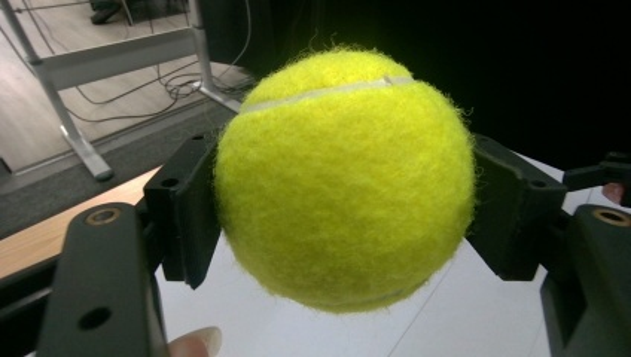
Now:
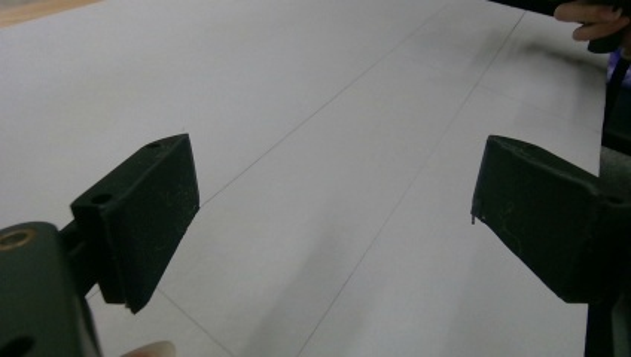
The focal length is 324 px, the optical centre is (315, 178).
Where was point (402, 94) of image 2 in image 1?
[479, 311]
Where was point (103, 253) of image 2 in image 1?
on the gripper
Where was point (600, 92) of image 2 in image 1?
out of view
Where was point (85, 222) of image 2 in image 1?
on the gripper
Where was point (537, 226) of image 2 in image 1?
on the gripper
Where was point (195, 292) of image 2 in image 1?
out of view
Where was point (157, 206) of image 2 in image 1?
on the gripper
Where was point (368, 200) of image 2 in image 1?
out of view
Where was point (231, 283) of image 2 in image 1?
out of view
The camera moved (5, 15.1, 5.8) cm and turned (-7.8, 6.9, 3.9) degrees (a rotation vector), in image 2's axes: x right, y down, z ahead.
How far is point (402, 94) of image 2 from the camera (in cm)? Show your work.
In image 1: (479, 311)
Lens distortion: small
Corrected for the turn = (479, 311) rotated by (7.8, -6.9, -3.9) degrees = (433, 248)
Shift in y = 248 - 94 = 154 px
Pixels from centre = 248 - 178 = 70 px
Depth = (focal length · move down - pixels from centre · move ahead) / shift = (324 · 15.1 - 70 · 5.8) / 154 = (4892.4 - 406) / 154 = 4486.4 / 154 = 29.1 cm
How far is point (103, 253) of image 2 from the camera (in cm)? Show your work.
In image 1: it moves with the camera, so can't triangulate
Depth ≈ 6.4 cm
